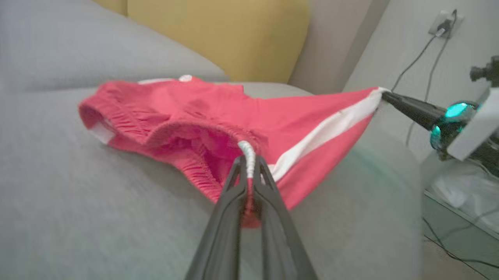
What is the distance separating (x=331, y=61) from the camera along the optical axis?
0.801 m

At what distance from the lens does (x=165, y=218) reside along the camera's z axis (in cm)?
14.0

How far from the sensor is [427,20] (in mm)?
688

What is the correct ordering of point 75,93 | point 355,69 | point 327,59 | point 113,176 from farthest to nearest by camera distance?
point 355,69 > point 327,59 > point 75,93 > point 113,176

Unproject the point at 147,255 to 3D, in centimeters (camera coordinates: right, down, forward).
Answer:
(-6.4, 6.8, 11.8)

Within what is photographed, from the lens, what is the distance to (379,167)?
338mm

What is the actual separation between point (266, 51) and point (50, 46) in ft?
2.042

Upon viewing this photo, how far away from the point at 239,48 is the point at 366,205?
64.7 cm

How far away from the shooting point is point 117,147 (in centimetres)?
17.6

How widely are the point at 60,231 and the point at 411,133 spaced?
1.115 meters

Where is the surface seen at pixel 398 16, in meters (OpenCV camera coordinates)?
(0.605, -0.538, 0.735)

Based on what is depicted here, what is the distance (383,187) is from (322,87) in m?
0.663

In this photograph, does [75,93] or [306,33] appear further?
[306,33]

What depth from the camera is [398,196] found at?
0.287m

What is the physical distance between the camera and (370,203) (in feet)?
0.811

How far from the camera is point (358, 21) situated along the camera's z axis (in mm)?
694

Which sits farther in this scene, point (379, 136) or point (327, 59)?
point (327, 59)
